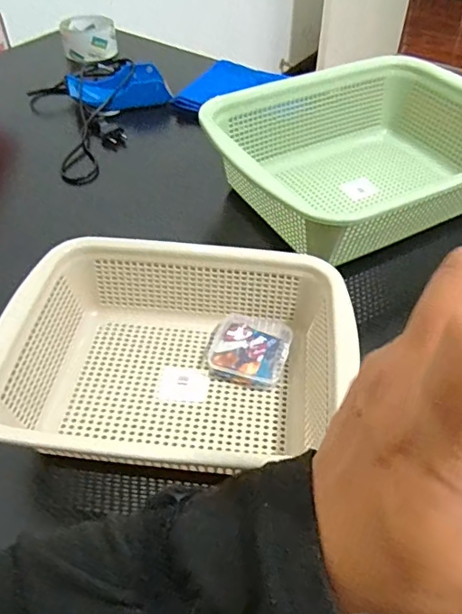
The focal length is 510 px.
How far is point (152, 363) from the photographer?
1.490 feet

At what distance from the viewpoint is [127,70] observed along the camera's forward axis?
2.617 ft

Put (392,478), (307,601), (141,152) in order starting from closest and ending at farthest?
(392,478) → (307,601) → (141,152)

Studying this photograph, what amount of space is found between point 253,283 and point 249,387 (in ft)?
0.305

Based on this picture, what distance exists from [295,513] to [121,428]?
250 mm

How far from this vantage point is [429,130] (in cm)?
66.0

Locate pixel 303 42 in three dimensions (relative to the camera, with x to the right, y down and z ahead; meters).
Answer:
(0.290, -1.061, 2.026)

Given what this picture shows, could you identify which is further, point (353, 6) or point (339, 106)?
point (353, 6)

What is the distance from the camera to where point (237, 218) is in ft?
2.133

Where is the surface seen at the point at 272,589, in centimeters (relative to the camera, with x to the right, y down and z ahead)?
(1.4, 9.7, 17.6)

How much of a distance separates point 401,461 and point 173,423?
287 mm

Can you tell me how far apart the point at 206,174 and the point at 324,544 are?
0.719 meters

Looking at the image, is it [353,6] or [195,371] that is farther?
[353,6]

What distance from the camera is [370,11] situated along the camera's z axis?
2081 mm

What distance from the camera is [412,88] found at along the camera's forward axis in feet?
2.100

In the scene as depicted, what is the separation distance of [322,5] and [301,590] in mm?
2133

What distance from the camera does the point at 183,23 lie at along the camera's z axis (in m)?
1.776

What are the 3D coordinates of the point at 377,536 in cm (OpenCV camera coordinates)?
(4.5, 7.0, 15.6)

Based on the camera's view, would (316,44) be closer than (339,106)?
No

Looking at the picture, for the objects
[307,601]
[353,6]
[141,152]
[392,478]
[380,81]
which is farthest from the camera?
[353,6]

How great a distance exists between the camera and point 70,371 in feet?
1.437

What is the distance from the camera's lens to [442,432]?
13.5 cm

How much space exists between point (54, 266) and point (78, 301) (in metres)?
0.044
